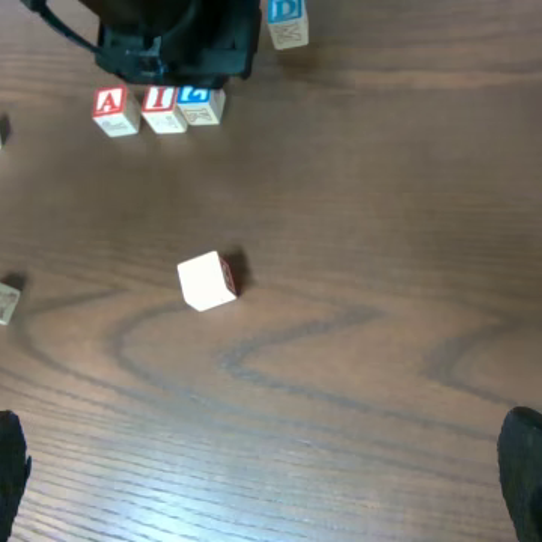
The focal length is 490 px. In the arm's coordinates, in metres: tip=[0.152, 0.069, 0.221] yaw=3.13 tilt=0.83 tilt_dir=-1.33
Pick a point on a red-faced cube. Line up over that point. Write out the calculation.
Red-faced cube: pixel (160, 106)
Where the gripper would land: (355, 455)
Gap right in the picture ≈ -0.137 m
Gap up in the picture ≈ 0.269 m
Picture right, in the arm's axes = (cos(yaw), sin(yaw)) = (cos(3.13), sin(3.13)) = (-1.000, 0.012)
Picture up, in the arm's axes = (-sin(yaw), cos(yaw)) = (-0.012, -1.000)
Move = gap right * picture right + gap up * picture up = -0.137 * (-1.000, 0.012) + 0.269 * (-0.012, -1.000) = (0.134, -0.271) m
Goal = tip + move = (0.152, 0.069) + (0.134, -0.271) = (0.286, -0.202) m
Length of the move = sqrt(0.134^2 + (-0.271)^2) = 0.302 m
Lined up before the move (within 0.02 m)? 0.302 >= 0.02, so no
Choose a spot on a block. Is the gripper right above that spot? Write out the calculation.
Block: pixel (204, 271)
Where the gripper would land: (355, 455)
Gap right in the picture ≈ -0.093 m
Gap up in the picture ≈ 0.120 m
Picture right, in the arm's axes = (cos(yaw), sin(yaw)) = (cos(3.13), sin(3.13)) = (-1.000, 0.012)
Picture up, in the arm's axes = (-sin(yaw), cos(yaw)) = (-0.012, -1.000)
Move = gap right * picture right + gap up * picture up = -0.093 * (-1.000, 0.012) + 0.120 * (-0.012, -1.000) = (0.092, -0.121) m
Goal = tip + move = (0.152, 0.069) + (0.092, -0.121) = (0.244, -0.052) m
Length of the move = sqrt(0.092^2 + (-0.121)^2) = 0.152 m
Lined up (within 0.02 m)? 0.152 >= 0.02, so no
